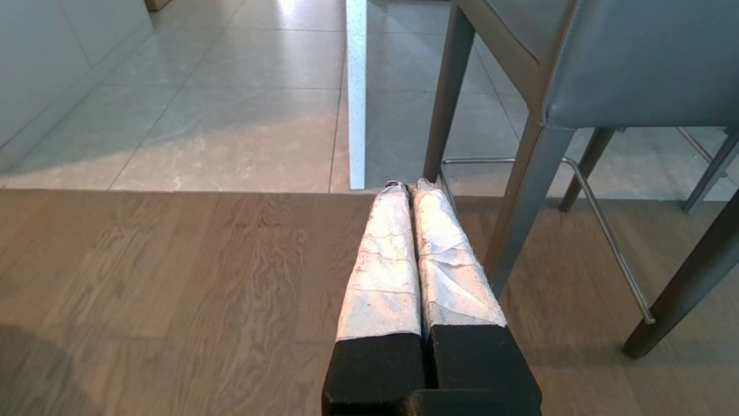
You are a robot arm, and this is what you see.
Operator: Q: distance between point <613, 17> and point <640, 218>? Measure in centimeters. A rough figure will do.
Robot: 91
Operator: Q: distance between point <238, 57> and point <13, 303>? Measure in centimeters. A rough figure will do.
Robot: 120
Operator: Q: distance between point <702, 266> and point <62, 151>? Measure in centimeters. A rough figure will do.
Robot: 154
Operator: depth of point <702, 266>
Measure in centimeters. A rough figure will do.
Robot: 58
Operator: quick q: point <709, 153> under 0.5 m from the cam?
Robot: nope
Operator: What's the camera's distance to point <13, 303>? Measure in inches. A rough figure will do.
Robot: 32
